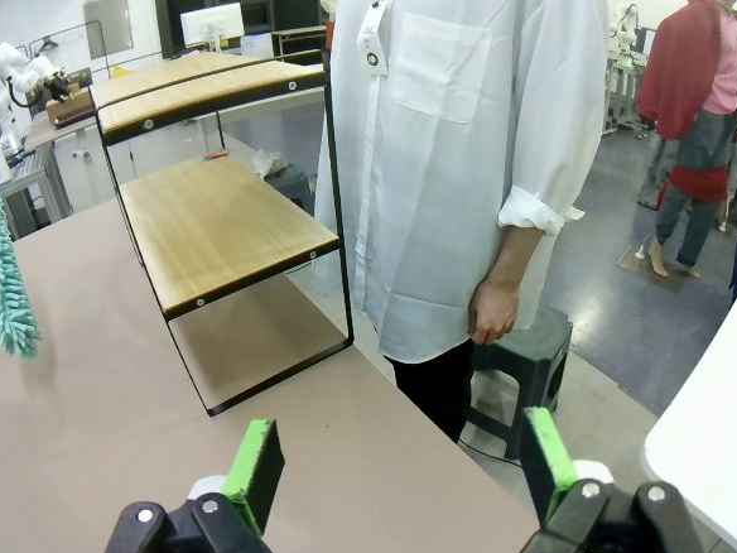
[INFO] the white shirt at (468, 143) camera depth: 56 centimeters
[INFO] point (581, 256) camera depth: 218 centimeters
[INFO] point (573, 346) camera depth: 167 centimeters
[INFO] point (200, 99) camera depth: 34 centimeters
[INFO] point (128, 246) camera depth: 83 centimeters
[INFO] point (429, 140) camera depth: 58 centimeters
